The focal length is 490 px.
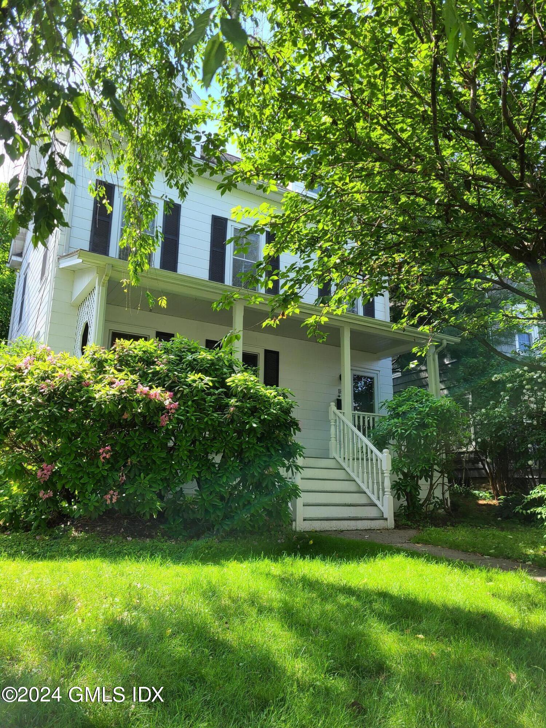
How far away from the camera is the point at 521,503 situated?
9.04 metres

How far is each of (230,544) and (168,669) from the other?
3323 mm

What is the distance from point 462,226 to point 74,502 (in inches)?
203

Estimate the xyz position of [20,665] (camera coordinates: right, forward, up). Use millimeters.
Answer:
(-1046, 2049, -1252)

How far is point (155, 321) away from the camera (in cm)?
980

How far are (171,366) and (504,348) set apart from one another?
11.5 m

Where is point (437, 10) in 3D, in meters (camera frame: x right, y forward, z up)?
(1.47, 4.40, 3.15)

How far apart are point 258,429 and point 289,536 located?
1.38m

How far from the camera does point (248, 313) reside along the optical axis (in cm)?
985

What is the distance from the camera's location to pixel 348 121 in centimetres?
484

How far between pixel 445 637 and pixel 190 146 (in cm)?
431

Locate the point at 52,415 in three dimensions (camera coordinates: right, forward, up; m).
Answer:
(-2.40, 5.39, -0.56)

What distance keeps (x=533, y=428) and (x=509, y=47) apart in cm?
786

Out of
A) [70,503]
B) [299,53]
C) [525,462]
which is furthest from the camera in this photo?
[525,462]

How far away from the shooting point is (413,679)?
2201mm

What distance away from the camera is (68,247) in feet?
28.7

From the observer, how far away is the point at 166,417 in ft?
18.8

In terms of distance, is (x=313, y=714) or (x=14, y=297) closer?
(x=313, y=714)

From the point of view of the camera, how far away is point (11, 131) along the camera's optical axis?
1979 millimetres

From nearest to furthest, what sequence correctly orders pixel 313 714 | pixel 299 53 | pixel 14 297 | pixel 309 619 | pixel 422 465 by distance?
pixel 313 714
pixel 309 619
pixel 299 53
pixel 422 465
pixel 14 297

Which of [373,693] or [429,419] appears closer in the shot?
[373,693]

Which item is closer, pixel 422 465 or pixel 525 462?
pixel 422 465

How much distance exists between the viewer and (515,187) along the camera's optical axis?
4.94 m
